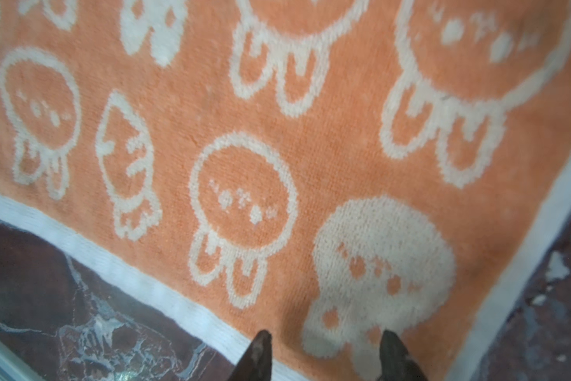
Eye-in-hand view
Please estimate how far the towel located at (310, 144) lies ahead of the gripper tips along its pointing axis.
The approach-axis offset between the TCP and the towel is 1.2 inches.
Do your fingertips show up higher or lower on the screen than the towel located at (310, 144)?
In the camera image, the fingertips appear lower than the towel located at (310, 144).
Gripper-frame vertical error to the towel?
From the hand camera's perspective, the towel is offset from the gripper centerline by 2.3 inches up.
